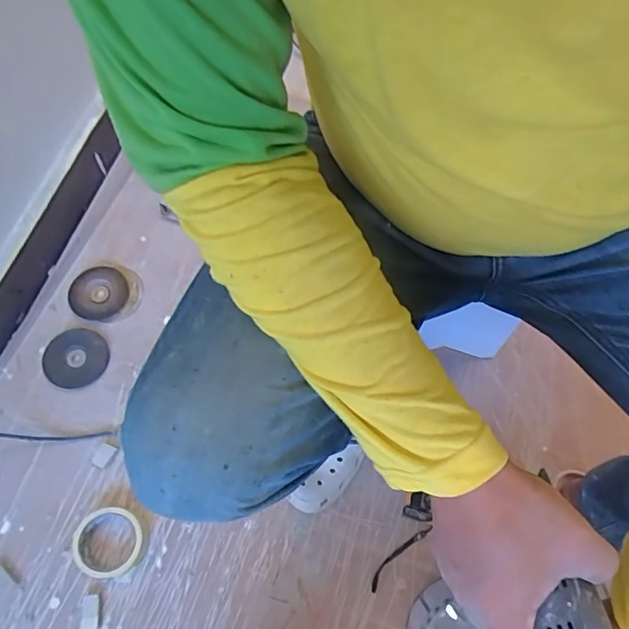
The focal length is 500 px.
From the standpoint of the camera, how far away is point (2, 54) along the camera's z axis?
82.4cm

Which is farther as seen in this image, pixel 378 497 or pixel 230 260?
pixel 378 497

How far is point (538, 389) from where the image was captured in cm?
73.8

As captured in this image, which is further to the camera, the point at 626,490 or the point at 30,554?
the point at 30,554

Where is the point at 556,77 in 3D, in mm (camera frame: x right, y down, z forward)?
(111, -104, 231)

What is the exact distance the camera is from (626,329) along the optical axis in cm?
37.1

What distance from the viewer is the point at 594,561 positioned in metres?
0.248

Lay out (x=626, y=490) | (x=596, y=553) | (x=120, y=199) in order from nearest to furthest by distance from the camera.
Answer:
(x=596, y=553)
(x=626, y=490)
(x=120, y=199)

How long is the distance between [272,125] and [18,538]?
0.757 metres

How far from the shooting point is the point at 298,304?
29.4 cm

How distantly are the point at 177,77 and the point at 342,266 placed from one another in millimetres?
118

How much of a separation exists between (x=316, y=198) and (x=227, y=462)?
0.545 ft

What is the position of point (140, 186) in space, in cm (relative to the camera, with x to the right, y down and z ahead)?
(-30.0, -21.4, 98.6)

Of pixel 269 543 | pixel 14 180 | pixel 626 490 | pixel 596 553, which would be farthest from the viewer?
pixel 14 180

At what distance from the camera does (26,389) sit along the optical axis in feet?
2.795

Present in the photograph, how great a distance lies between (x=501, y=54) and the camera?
0.744 feet

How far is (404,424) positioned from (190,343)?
0.151 metres

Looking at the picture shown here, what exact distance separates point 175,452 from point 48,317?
2.309 ft

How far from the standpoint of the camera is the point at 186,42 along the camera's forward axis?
0.823 ft

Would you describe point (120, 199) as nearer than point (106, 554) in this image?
No

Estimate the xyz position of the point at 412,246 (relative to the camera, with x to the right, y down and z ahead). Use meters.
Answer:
(0.082, -0.051, 0.410)

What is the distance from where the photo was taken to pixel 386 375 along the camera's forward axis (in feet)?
0.906

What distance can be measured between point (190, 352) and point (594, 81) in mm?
264
